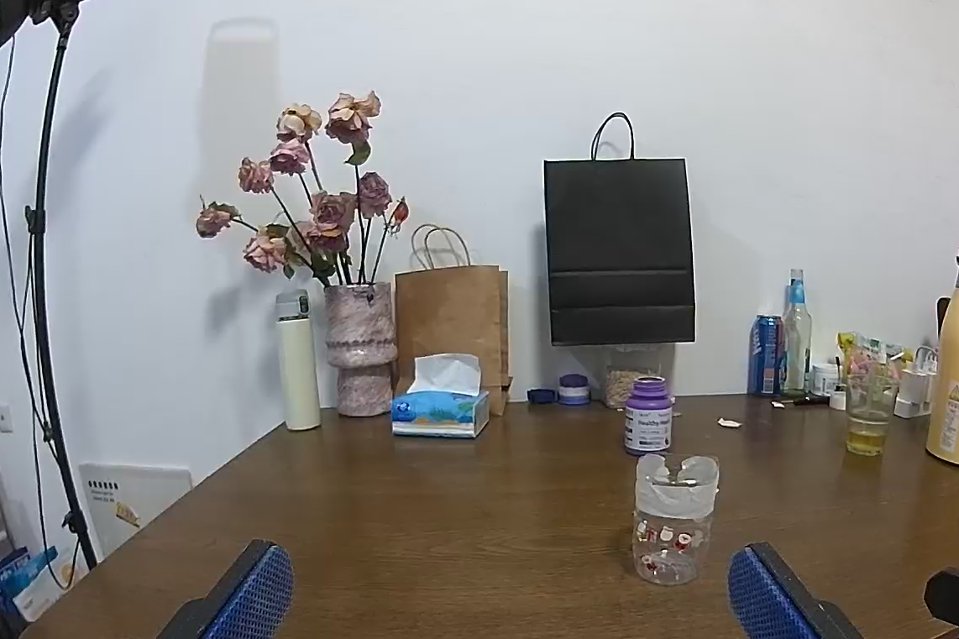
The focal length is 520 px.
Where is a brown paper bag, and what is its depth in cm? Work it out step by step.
Pixel: (453, 308)
Edge pixels: (397, 342), (507, 339)
Size in pixels = √((507 - 397)² + (342 - 339)²) = 110 px
True size ≈ 20.4 cm
Distance = focal length · true size / size in pixels = 520 · 20.4 / 110 = 96.4 cm
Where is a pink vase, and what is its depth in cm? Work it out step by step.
Pixel: (360, 323)
Edge pixels: (327, 351), (396, 349)
Size in pixels = √((396 - 327)² + (351 - 349)²) = 69 px
True size ≈ 12.4 cm
Distance = focal length · true size / size in pixels = 520 · 12.4 / 69 = 93.4 cm
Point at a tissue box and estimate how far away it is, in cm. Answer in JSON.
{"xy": [421, 411], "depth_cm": 75.9}
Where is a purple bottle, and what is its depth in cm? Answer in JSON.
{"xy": [649, 400], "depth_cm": 64.4}
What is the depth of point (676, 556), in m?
0.36
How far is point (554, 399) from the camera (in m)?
0.97
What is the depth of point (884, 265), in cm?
93.2
